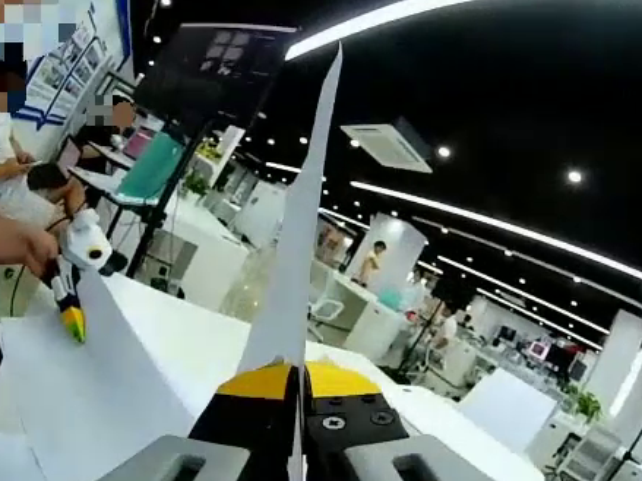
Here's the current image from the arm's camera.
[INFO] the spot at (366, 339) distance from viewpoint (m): 3.76
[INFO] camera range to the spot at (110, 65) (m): 3.40
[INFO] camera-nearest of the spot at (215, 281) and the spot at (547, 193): spot at (215, 281)
